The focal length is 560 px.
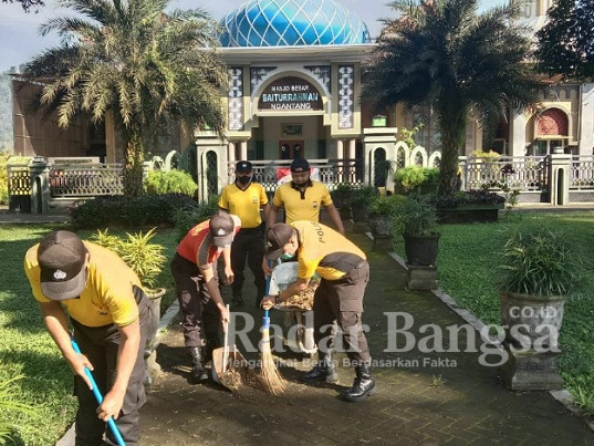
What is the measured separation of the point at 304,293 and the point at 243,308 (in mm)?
1952

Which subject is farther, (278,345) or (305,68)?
(305,68)

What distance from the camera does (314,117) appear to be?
27.2m

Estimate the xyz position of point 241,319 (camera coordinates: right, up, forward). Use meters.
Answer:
(-0.65, -1.13, 6.62)

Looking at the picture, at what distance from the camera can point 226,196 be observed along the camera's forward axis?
6787 mm

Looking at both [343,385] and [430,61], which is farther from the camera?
[430,61]

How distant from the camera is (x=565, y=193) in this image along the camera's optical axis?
20.2 m

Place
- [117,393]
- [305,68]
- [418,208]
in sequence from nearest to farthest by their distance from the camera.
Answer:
1. [117,393]
2. [418,208]
3. [305,68]

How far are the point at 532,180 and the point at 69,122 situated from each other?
15.8m

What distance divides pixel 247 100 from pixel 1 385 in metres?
21.6

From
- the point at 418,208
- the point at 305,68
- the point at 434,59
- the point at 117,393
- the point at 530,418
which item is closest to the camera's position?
the point at 117,393

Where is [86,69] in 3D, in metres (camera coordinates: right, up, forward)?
(-5.44, 3.98, 14.32)

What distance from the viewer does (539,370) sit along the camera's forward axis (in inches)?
178

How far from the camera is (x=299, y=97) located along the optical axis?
24147 millimetres

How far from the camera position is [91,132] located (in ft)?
95.9

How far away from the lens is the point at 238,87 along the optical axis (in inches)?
940

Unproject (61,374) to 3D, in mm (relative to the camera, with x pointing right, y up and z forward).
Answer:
(-2032, -1307, 4775)

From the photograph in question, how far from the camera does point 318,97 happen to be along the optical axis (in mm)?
24136

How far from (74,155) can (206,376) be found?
26.4 m

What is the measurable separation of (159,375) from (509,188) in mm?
16489

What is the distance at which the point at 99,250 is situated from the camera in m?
3.02

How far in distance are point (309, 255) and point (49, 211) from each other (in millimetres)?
17970

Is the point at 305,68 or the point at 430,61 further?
the point at 305,68
